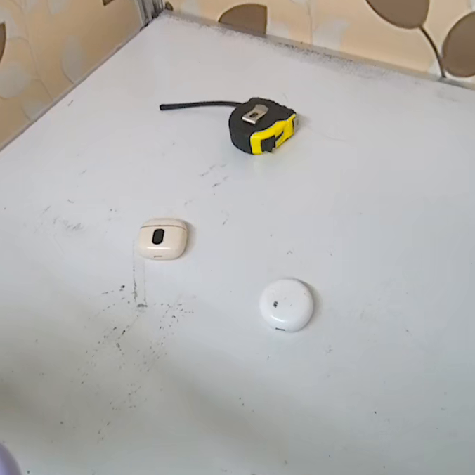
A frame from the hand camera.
**After mirroring the image left-to-right, is the closed cream case at pixel (161, 236) on the left or right side?**
right

**From the viewpoint of someone looking out from the camera, is the closed cream case at pixel (161, 236) on their right or left?**
left

